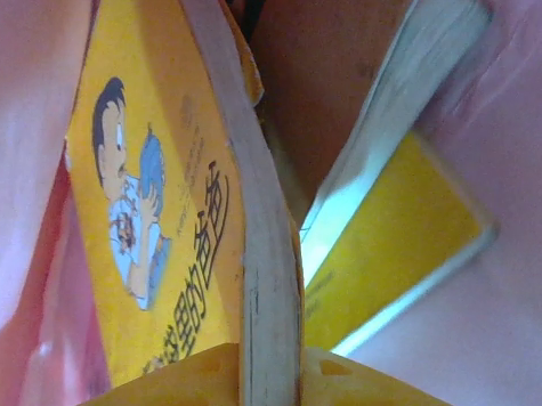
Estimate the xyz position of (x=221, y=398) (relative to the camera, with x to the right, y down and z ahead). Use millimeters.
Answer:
(-8, 31, 70)

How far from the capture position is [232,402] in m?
0.071

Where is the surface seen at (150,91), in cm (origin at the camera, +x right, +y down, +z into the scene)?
(-3.7, -3.4, 13.6)

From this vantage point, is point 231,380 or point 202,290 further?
point 202,290

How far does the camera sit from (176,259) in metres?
0.127

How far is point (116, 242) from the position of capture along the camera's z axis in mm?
175

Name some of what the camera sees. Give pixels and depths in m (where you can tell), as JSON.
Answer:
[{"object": "large yellow book", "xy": [148, 205], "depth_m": 0.144}, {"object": "brown book", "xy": [338, 68]}]

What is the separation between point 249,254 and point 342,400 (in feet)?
0.095

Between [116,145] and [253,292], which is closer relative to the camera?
[253,292]

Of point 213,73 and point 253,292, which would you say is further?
point 213,73

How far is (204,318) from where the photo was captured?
11.3cm

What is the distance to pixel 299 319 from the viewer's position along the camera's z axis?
0.081m

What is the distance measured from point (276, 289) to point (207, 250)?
3.2cm

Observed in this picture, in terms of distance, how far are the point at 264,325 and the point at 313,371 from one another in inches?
0.47

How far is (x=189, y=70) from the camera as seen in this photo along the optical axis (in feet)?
0.361

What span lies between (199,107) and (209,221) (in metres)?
0.027

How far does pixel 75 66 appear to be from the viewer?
22.7 cm

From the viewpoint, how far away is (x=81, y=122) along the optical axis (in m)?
0.214
